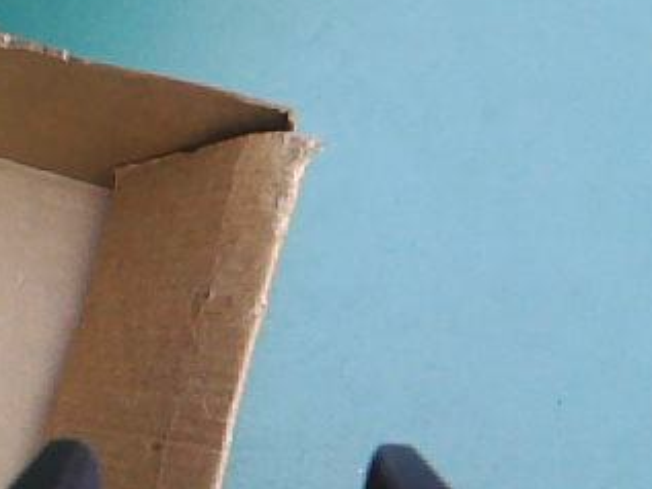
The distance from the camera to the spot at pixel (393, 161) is 40.6 cm.
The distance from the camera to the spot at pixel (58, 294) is 35.6 cm.
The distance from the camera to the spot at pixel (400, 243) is 39.8 cm.
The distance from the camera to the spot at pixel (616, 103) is 43.3 cm.
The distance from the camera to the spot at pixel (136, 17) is 39.9 cm.
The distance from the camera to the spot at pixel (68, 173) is 36.2 cm.
